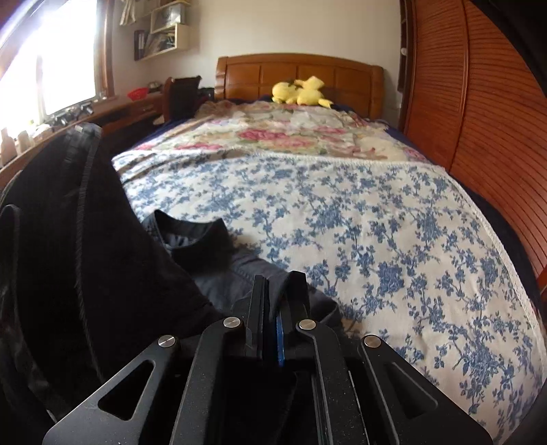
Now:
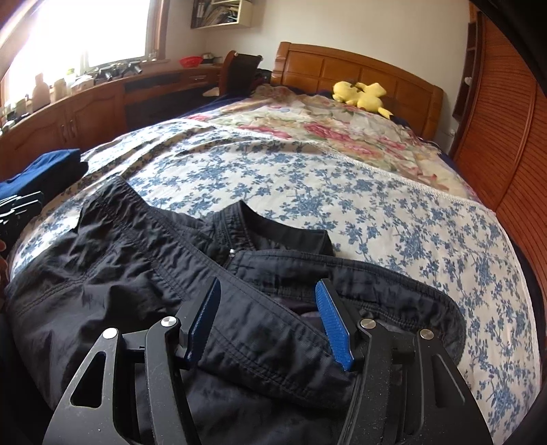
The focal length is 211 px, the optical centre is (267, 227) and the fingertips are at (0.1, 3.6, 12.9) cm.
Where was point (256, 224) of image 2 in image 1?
[169, 225]
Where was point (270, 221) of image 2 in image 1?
[182, 222]
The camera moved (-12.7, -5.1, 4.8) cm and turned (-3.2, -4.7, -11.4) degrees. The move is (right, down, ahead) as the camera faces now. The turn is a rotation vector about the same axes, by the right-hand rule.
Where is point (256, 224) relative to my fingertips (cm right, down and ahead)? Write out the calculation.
Match in image 1: (169, 225)
Lens distortion: too large to triangulate
Estimated depth ≈ 31.9 cm
Right of the camera = (x − centre x) × depth / focal length = (256 − 267) × 31.9 / 211 = -1.7 cm
Down from the camera = (y − centre y) × depth / focal length = (224 − 227) × 31.9 / 211 = -0.5 cm
Offset = (right, down, depth) − fingertips = (-1.7, -0.5, 31.9) − (0.1, 3.6, 12.9) = (-1.8, -4.1, 19.0) cm
Between the fingers? no
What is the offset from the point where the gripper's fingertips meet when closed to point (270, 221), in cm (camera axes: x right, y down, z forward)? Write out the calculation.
Match in image 1: (182, 222)
Lens distortion: too large to triangulate
Estimated depth ≈ 33.6 cm
Right of the camera = (x − centre x) × depth / focal length = (270 − 267) × 33.6 / 211 = 0.5 cm
Down from the camera = (y − centre y) × depth / focal length = (221 − 227) × 33.6 / 211 = -1.0 cm
Offset = (right, down, depth) − fingertips = (0.5, -1.0, 33.6) − (0.1, 3.6, 12.9) = (0.4, -4.6, 20.7) cm
Between the fingers? no
